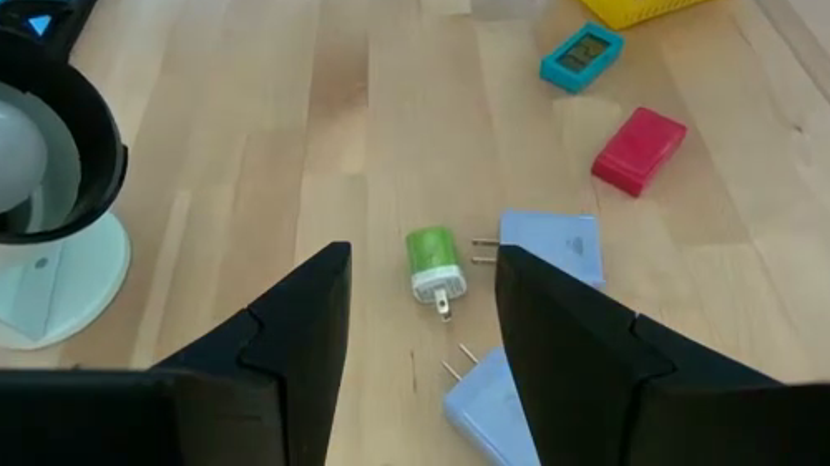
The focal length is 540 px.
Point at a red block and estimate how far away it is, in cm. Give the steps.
Position in the image: (649, 136)
Endpoints: (618, 133), (659, 166)
Apparent span = √((659 − 618)² + (166 − 133)²) = 53 px
True span ≈ 3.4 cm
Depth = focal length × true span ÷ apparent span = 540 × 3.4 ÷ 53 = 34.6 cm
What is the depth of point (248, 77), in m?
0.461
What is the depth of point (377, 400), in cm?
28.9
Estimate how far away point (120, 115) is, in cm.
45.1
